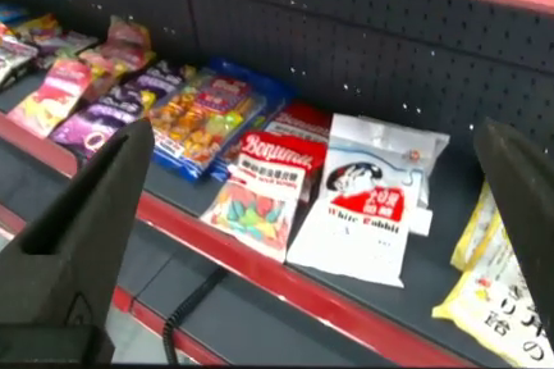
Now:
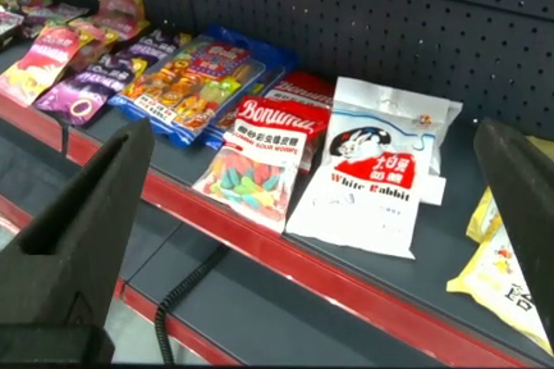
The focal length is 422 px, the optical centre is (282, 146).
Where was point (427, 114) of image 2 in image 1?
[416, 149]
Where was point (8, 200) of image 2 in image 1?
[20, 219]
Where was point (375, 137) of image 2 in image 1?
[368, 172]
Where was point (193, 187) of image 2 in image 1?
[201, 218]
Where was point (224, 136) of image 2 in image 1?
[229, 169]
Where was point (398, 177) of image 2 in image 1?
[389, 211]
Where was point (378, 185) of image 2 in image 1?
[370, 218]
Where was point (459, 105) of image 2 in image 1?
[447, 138]
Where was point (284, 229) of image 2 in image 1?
[285, 259]
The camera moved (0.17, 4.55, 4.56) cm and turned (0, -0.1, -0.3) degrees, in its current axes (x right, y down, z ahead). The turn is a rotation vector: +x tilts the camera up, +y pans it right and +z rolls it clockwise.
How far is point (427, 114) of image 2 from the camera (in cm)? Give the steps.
Match in image 1: (416, 149)
Lens distortion: small
Corrected for the turn = (416, 149) rotated by (0, 0.1, 0.3) degrees = (417, 150)
Shift in y = 150 − 114 = 36 px
Pixels from centre = 150 − 146 = 4 px
Depth = (focal length × move down − pixels from centre × move ahead) ÷ shift = (422 × 4.55 − 4 × 4.56) ÷ 36 = (1920.1 − 18.24) ÷ 36 = 1901.86 ÷ 36 = 52.8 cm
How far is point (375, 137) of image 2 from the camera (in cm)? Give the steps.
Match in image 1: (368, 172)
Lens distortion: small
Corrected for the turn = (368, 172) rotated by (0, 0.1, 0.3) degrees = (369, 172)
Shift in y = 172 − 137 = 35 px
Pixels from centre = 172 − 146 = 26 px
Depth = (focal length × move down − pixels from centre × move ahead) ÷ shift = (422 × 4.55 − 26 × 4.56) ÷ 35 = (1920.1 − 118.56) ÷ 35 = 1801.54 ÷ 35 = 51.5 cm
